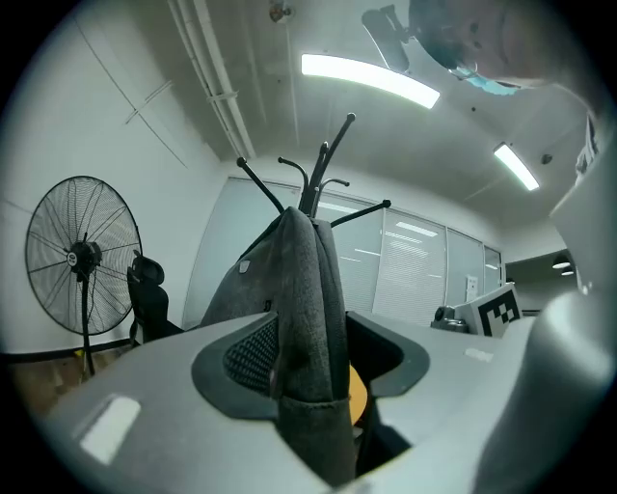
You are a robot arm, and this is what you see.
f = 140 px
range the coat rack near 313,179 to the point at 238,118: 1.6 m
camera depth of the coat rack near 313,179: 0.4 m
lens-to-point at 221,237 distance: 1.6 m
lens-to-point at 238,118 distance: 1.2 m
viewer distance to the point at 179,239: 1.3 m
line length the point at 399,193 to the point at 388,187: 0.2 m
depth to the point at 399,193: 1.8 m
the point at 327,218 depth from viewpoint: 1.7 m
